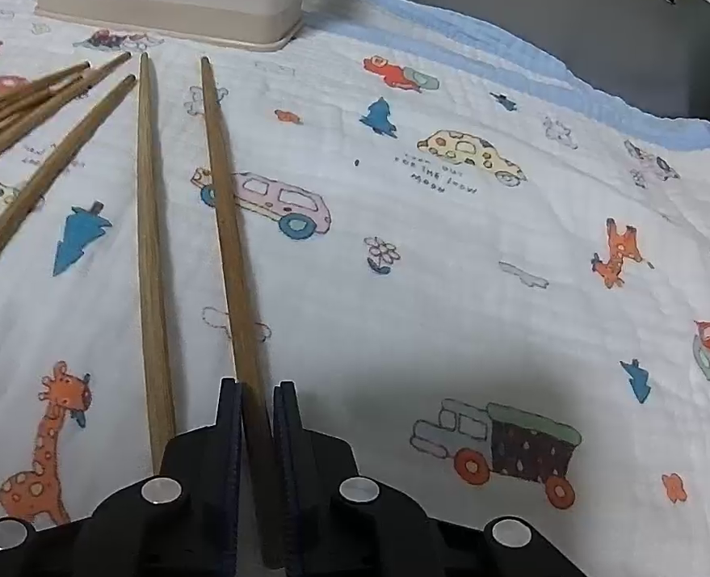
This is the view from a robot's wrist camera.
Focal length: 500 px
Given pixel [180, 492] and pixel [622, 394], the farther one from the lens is pixel [622, 394].
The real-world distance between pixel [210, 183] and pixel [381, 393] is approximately 10.2 cm.
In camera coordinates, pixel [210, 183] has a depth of 18.2 cm.
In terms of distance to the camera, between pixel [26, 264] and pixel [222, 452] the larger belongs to pixel [26, 264].
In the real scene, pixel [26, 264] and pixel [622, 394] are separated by 21.7 cm, point to point.
